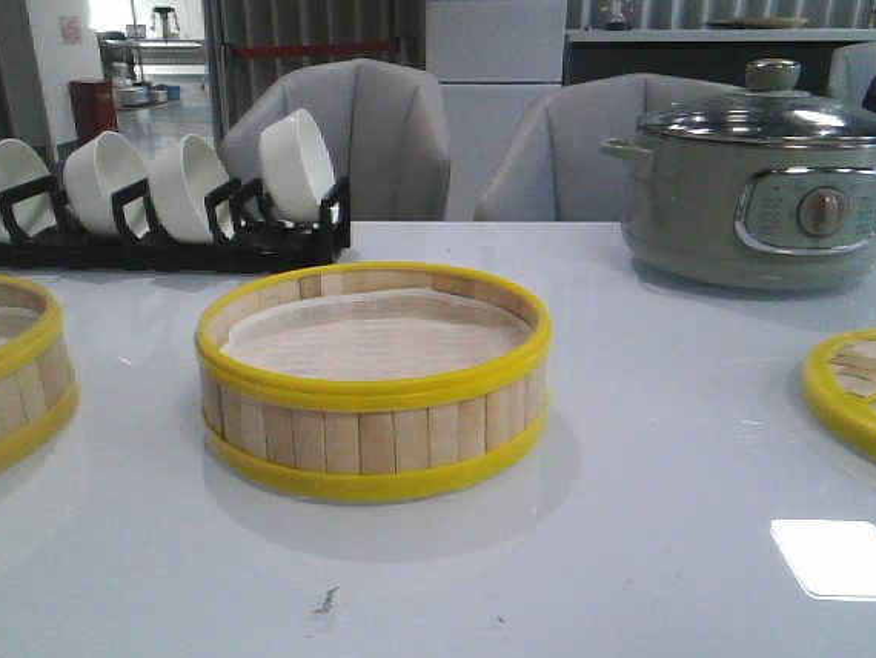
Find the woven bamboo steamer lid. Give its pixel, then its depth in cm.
(841, 405), 46.0 cm
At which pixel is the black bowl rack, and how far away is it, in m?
(34, 231), 0.854 m
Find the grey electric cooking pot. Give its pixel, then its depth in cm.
(767, 217), 63.6 cm
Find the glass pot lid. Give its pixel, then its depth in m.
(773, 106), 0.698 m
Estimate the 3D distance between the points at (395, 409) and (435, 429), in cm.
2.5
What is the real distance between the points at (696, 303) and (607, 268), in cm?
11.8
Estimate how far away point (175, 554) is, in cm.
36.9
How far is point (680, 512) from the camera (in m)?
0.40
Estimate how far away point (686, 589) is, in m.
0.34
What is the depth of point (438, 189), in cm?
142.3
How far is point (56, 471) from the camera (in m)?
0.44
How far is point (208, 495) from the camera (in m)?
0.41
